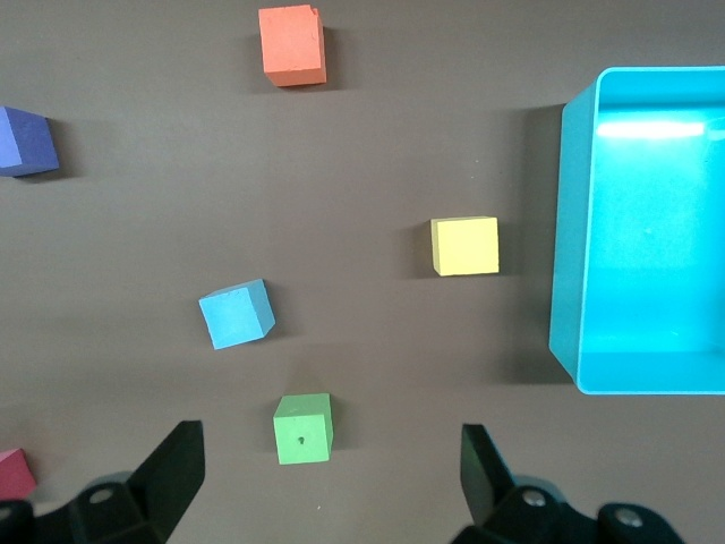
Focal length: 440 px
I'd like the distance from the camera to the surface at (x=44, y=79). 512mm.
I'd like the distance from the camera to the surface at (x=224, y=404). 577mm.
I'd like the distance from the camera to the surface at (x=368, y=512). 598mm.
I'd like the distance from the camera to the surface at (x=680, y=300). 530mm.
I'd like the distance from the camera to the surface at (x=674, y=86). 431mm.
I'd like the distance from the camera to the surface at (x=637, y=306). 533mm.
